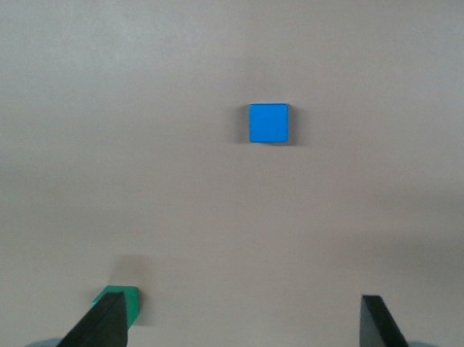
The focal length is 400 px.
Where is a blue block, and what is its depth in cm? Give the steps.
Pixel: (267, 117)
Opposite edges: (269, 103), (269, 142)
Apparent span = 142 - 103 = 39 px
Physical span ≈ 5.1 cm
Distance = focal length * physical span / apparent span = 400 * 5.1 / 39 = 52.3 cm
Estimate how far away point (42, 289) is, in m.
0.626
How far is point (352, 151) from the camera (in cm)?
56.7
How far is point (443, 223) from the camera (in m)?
0.580
